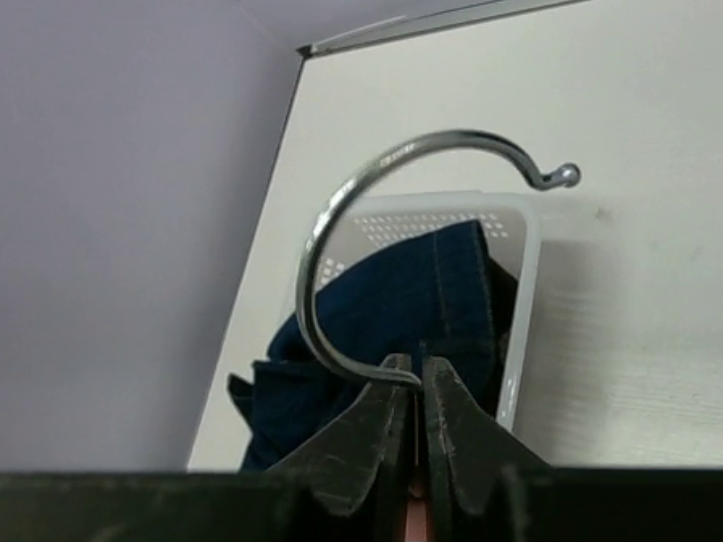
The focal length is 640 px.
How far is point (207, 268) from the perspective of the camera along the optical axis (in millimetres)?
903

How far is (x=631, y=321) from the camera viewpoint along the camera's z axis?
0.534 meters

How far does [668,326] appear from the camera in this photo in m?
0.513

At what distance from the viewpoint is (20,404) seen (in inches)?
28.20

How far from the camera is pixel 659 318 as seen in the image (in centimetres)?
52.1

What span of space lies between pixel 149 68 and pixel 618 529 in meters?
0.881

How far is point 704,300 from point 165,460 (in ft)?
2.258

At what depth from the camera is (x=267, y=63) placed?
976 mm

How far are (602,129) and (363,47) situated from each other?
404mm

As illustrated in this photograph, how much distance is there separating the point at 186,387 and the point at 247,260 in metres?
0.192

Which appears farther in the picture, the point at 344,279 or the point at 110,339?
the point at 110,339

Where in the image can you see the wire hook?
(454, 136)

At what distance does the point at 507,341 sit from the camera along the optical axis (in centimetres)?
51.7

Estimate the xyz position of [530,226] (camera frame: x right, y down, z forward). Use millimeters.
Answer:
(138, -36, 512)

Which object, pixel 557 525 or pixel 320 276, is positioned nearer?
pixel 557 525

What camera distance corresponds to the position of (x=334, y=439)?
9.3cm

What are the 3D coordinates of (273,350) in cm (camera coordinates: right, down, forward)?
(-7.7, 7.1, 57.6)

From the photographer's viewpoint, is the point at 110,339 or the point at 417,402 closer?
the point at 417,402
